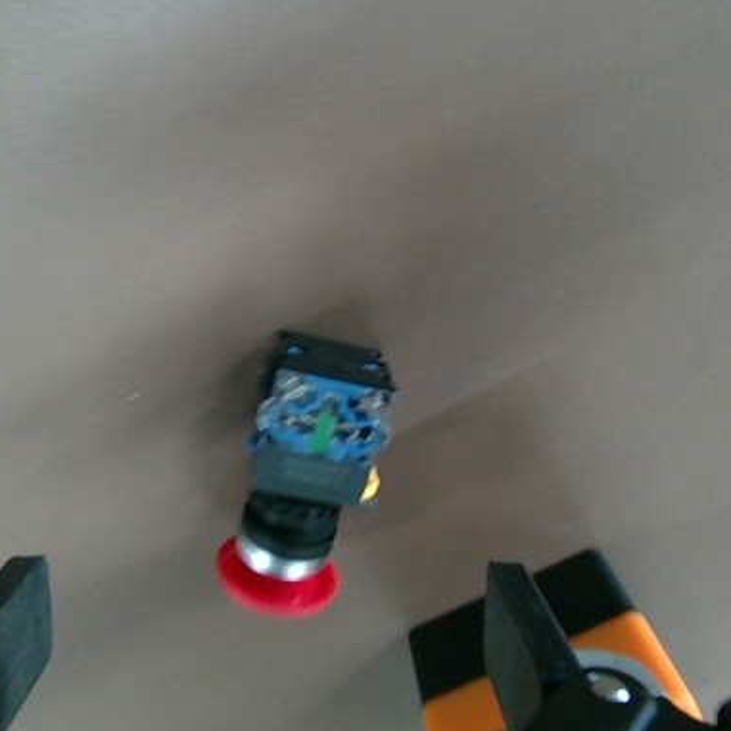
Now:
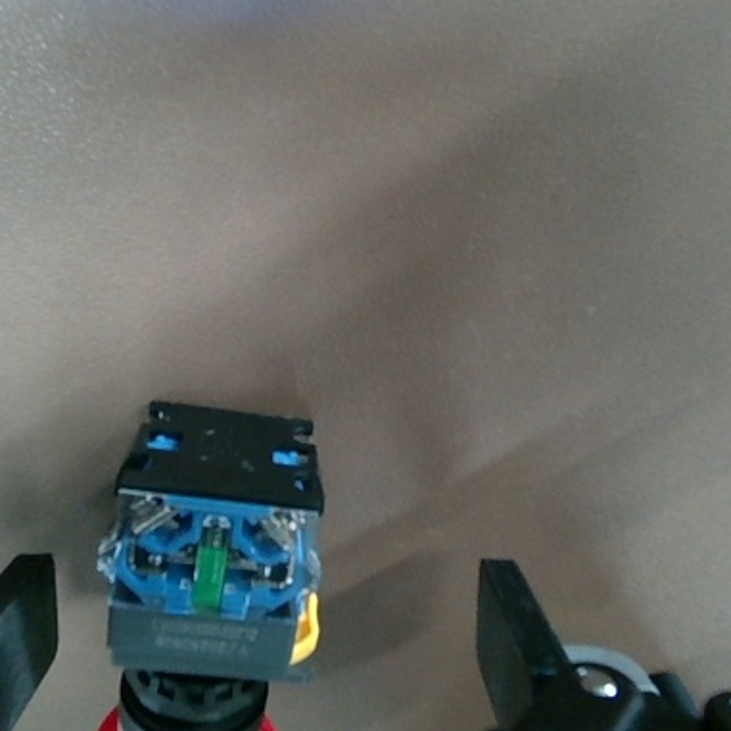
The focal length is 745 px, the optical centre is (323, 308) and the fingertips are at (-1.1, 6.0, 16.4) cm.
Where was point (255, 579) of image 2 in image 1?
[349, 437]
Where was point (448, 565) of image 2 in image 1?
[455, 457]
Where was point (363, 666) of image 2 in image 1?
[389, 531]
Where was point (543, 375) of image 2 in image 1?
[527, 331]
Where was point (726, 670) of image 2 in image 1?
[635, 552]
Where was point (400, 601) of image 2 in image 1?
[421, 481]
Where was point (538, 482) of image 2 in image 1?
[518, 404]
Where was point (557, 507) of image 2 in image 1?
[528, 423]
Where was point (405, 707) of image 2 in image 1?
[415, 563]
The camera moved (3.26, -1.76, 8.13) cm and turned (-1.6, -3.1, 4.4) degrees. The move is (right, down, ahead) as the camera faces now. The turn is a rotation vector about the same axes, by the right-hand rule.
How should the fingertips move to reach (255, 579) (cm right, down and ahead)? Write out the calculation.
Match in image 1: (349, 437)
Lens distortion: small
Corrected for the turn = (349, 437) rotated by (1.6, 3.1, -4.4) degrees = (398, 412)
Disparity in y = 412 - 579 = -167 px
Pixels from centre = 412 - 308 = 104 px
Depth = (focal length * move down - pixels from centre * move ahead) / disparity = (745 * (-1.76) - 104 * 8.13) / (-167) = (-1311.2 - 845.52) / (-167) = -2156.72 / (-167) = 12.9 cm
Right of the camera = (x - centre x) * depth / focal length = (255 - 323) * 12.9 / 745 = -1.2 cm
Down from the camera = (y - centre y) * depth / focal length = (579 - 308) * 12.9 / 745 = 4.7 cm
Offset = (right, down, depth) - fingertips = (-1.2, 4.7, 12.9) - (-1.1, 6.0, 16.4) = (-0.1, -1.3, -3.5) cm
Between the fingers? maybe
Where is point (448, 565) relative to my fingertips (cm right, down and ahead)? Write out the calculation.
Match in image 1: (455, 457)
Lens distortion: small
Corrected for the turn = (455, 457) rotated by (1.6, 3.1, -4.4) degrees = (507, 425)
Disparity in y = 425 - 565 = -140 px
Pixels from centre = 425 - 308 = 117 px
Depth = (focal length * move down - pixels from centre * move ahead) / disparity = (745 * (-1.76) - 117 * 8.13) / (-140) = (-1311.2 - 951.21) / (-140) = -2262.41 / (-140) = 16.2 cm
Right of the camera = (x - centre x) * depth / focal length = (448 - 323) * 16.2 / 745 = 2.7 cm
Down from the camera = (y - centre y) * depth / focal length = (565 - 308) * 16.2 / 745 = 5.6 cm
Offset = (right, down, depth) - fingertips = (2.7, 5.6, 16.2) - (-1.1, 6.0, 16.4) = (3.8, -0.4, -0.2) cm
Between the fingers? maybe
